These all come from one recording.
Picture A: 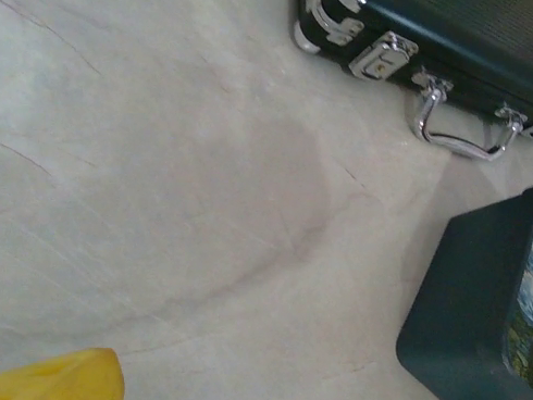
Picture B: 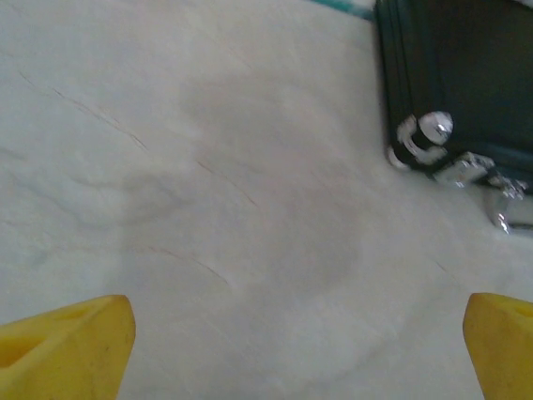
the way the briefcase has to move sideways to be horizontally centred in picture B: left.
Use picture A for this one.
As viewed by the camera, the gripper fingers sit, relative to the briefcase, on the left.
